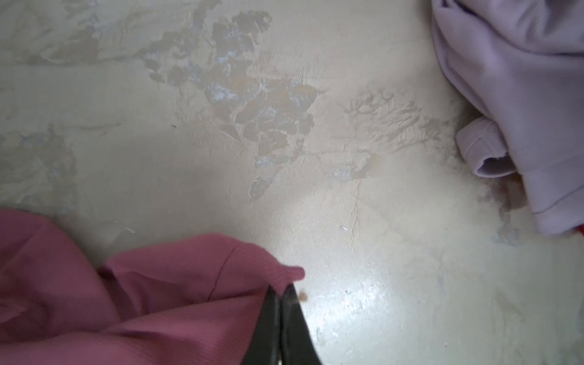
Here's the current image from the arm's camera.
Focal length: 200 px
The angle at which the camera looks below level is 82°.
